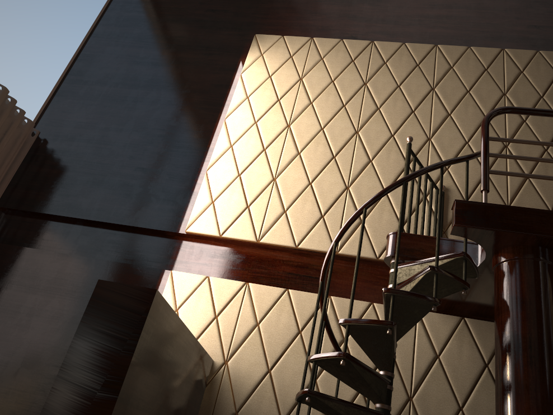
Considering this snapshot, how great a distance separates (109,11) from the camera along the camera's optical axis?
5.63 meters

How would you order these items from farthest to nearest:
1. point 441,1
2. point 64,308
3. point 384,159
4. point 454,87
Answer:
point 441,1
point 454,87
point 384,159
point 64,308

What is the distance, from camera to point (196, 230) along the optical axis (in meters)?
3.91

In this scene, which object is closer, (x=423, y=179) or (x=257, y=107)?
(x=423, y=179)

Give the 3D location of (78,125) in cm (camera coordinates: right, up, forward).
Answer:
(-188, 78, 472)

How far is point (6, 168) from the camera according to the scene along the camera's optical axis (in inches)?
172

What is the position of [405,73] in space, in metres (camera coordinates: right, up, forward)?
(1.19, 1.24, 4.58)

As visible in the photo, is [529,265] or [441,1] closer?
[529,265]

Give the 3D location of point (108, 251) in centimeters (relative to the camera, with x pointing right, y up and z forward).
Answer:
(-136, -35, 401)

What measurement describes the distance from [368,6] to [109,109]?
9.33ft

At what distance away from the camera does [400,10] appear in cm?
510

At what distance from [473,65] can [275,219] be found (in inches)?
93.6

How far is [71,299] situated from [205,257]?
41.0 inches

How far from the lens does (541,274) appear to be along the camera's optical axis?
8.02 feet

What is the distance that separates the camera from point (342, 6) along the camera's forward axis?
524 cm

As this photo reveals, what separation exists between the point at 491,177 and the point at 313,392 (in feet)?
7.82

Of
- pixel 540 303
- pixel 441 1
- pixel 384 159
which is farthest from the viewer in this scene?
pixel 441 1

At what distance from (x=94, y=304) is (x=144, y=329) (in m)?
0.28

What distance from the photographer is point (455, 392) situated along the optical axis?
3079 mm

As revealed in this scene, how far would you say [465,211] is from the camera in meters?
2.56

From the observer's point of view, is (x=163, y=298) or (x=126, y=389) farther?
(x=163, y=298)

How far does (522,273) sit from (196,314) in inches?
83.8

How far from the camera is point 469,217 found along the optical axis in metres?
2.54
